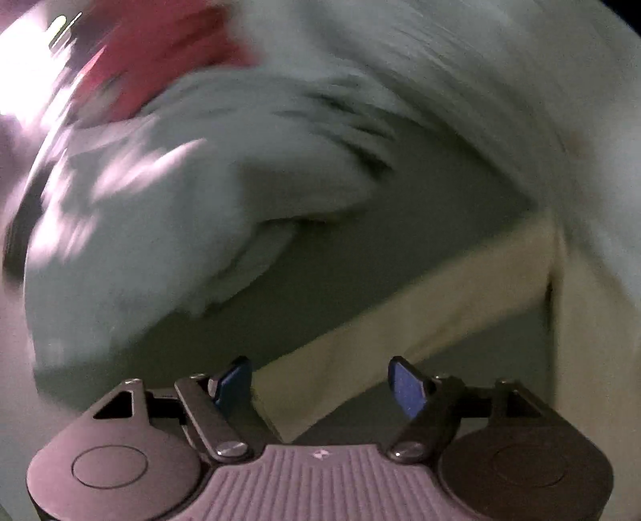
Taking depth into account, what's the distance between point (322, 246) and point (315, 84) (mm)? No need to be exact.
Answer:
~269 millimeters
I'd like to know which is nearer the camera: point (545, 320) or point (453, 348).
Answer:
point (453, 348)
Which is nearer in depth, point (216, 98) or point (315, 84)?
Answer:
point (216, 98)
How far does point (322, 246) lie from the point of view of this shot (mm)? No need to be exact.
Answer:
~301 millimeters
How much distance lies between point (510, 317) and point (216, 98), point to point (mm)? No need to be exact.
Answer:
~439 millimeters
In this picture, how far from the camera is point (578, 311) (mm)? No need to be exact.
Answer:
~337 millimeters
